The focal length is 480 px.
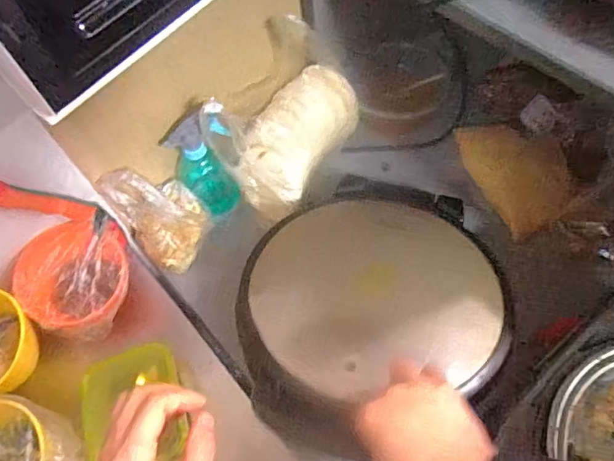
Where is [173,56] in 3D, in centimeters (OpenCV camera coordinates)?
(-17.3, -22.6, 62.1)

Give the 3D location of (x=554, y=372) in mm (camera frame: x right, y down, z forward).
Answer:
(231, 133, 446)

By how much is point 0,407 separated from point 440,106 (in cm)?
73.1

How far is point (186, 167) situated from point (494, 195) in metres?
0.472

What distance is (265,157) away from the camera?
2.212 ft

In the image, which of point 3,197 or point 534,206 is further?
point 534,206

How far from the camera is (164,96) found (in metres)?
0.643

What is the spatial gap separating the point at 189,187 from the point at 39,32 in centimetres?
39.2

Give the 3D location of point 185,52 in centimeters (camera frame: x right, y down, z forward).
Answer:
(-15.9, -23.4, 62.7)

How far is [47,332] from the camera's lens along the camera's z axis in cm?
62.2

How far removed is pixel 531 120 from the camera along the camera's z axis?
0.753 meters

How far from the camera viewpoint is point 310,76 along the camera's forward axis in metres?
0.680

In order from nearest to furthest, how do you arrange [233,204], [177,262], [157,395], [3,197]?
1. [157,395]
2. [3,197]
3. [177,262]
4. [233,204]

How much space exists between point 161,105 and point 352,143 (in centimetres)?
30.9

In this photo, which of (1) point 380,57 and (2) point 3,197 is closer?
(2) point 3,197

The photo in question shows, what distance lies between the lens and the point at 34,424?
52.6cm

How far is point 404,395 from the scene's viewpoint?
36.2 centimetres

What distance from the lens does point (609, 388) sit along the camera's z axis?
476mm

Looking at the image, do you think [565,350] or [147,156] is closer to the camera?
[565,350]

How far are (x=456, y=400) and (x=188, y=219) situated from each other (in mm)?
441

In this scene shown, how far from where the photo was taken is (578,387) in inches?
16.91

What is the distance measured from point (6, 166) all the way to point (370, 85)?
0.519 m

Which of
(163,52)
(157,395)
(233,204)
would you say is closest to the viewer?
(157,395)
